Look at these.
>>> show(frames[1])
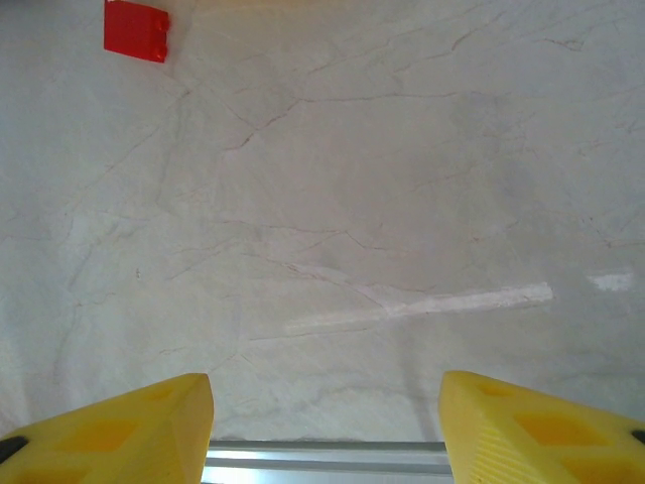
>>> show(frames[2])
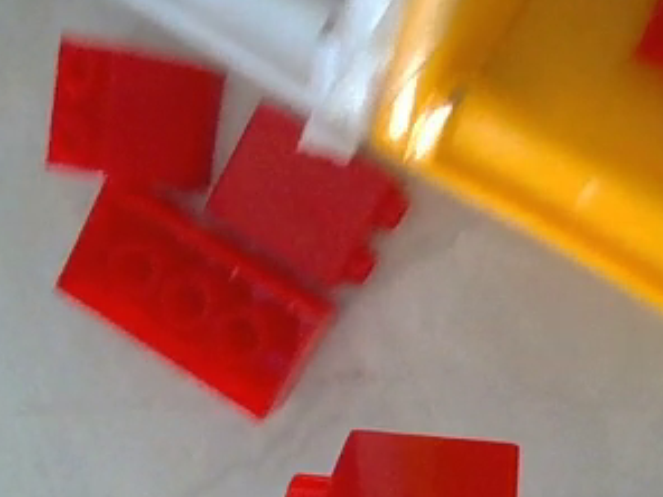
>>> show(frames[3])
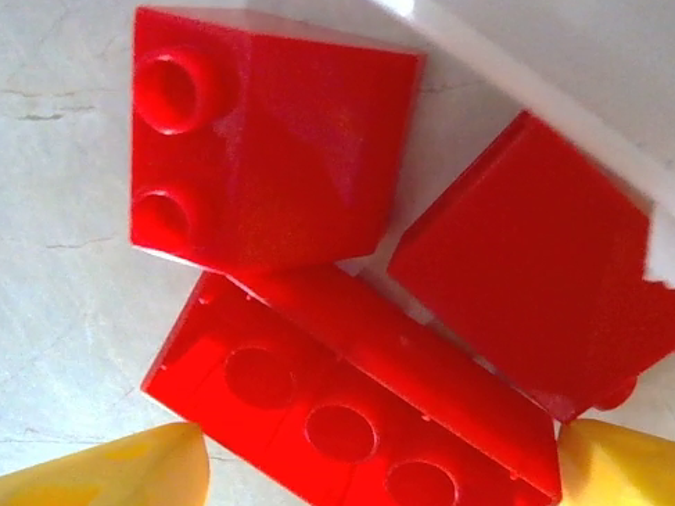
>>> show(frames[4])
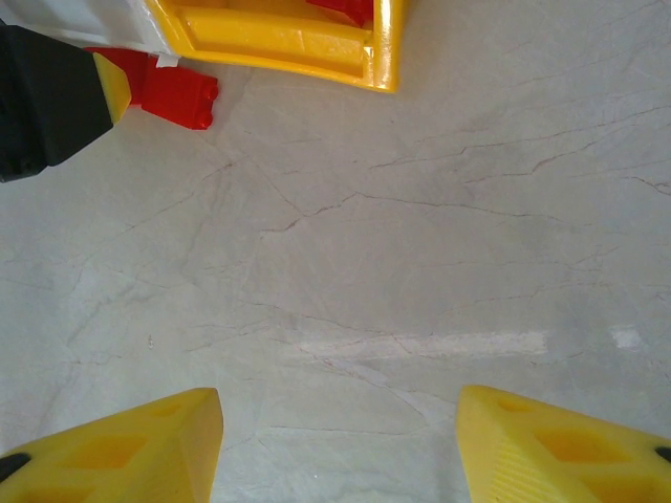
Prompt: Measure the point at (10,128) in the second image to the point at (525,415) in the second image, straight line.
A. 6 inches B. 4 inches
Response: A.

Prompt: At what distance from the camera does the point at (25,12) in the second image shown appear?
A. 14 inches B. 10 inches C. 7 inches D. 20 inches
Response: B.

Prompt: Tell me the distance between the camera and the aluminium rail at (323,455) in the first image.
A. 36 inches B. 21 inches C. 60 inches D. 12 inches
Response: D.

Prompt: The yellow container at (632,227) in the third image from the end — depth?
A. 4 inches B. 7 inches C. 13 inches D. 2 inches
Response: B.

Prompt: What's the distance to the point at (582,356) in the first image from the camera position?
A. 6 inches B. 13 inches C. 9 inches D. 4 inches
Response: C.

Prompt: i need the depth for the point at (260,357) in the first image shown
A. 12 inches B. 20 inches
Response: A.

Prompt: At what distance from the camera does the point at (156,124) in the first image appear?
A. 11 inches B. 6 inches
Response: A.

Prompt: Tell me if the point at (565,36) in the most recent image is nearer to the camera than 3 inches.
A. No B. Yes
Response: A.

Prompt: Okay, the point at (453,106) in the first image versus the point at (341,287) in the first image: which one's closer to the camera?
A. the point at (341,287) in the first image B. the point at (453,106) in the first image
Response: B.

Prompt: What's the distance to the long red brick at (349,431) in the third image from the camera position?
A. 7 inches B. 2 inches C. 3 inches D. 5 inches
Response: C.

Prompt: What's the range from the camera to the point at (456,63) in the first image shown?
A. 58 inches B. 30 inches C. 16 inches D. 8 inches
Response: D.

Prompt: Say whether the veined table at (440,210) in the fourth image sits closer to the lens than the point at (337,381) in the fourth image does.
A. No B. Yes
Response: B.

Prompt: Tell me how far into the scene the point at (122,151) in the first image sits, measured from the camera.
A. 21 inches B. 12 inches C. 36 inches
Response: B.

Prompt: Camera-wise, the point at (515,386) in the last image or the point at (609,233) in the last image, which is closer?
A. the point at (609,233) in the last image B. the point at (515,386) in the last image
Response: A.

